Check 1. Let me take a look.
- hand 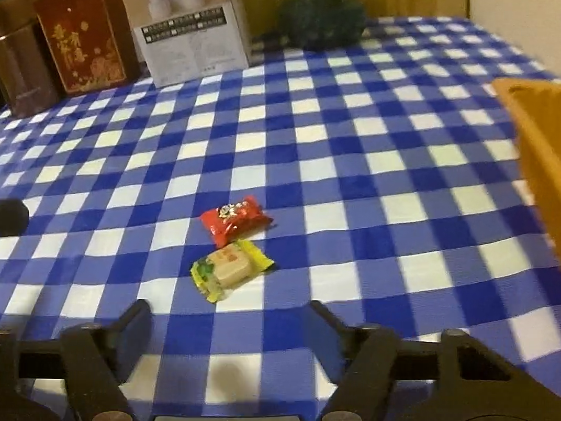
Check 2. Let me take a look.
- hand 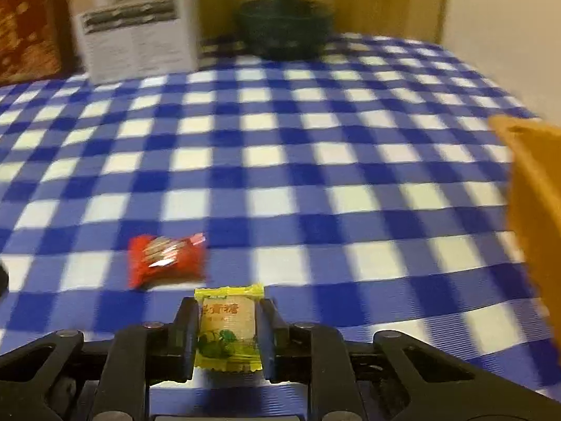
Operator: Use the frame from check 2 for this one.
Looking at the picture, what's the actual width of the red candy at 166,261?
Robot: That'd be about 24 mm.
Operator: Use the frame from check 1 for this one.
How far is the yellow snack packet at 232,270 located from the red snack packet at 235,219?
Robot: ~39 mm
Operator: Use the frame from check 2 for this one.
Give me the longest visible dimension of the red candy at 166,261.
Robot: Roughly 42 mm at its longest.
